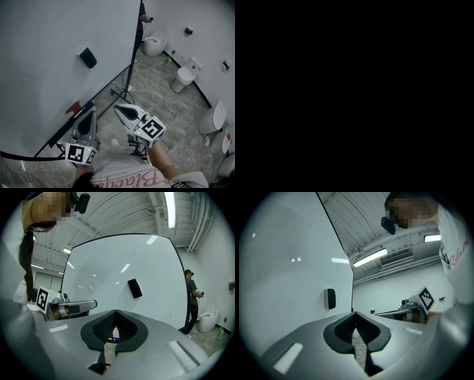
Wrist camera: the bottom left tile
(1) Determine the physical width of the eraser at (135, 287).
Solution: 5.4 centimetres.
(2) Whats the length of the eraser at (135, 287)
Solution: 10.9 centimetres.
